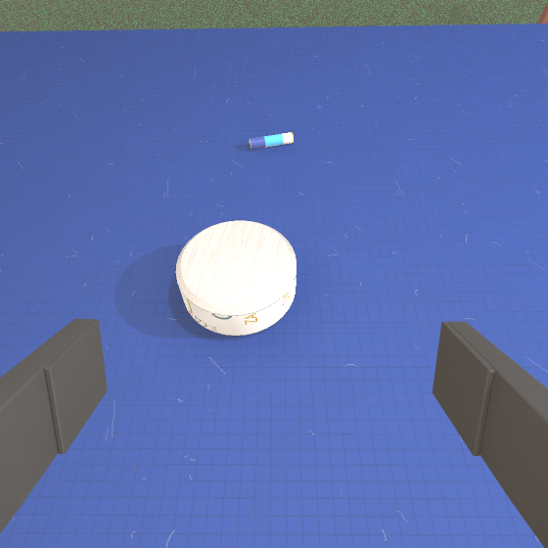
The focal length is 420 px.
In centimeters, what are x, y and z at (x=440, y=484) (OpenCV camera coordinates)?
(9.4, 11.9, 23.8)

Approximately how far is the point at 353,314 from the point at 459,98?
323 mm

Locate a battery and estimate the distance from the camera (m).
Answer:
(271,140), 0.421 m

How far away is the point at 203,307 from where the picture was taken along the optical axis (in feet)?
0.901

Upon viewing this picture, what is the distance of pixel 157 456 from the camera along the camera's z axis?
249mm

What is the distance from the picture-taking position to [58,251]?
13.72 inches

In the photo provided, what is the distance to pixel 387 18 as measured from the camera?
2439 mm

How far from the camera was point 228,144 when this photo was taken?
17.03 inches

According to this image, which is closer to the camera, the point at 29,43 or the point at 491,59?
the point at 491,59

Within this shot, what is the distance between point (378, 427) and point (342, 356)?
0.050 m

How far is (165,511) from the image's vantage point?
0.232m

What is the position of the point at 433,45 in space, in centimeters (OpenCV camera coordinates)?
(21.0, -30.1, 55.5)

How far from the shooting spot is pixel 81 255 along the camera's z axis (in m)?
0.345

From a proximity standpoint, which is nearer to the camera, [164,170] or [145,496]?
[145,496]

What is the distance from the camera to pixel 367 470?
0.243 meters

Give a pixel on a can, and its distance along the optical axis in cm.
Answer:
[237, 277], 28.5 cm

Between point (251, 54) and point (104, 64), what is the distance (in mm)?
189

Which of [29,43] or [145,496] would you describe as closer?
[145,496]

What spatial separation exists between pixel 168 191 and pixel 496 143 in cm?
33.0
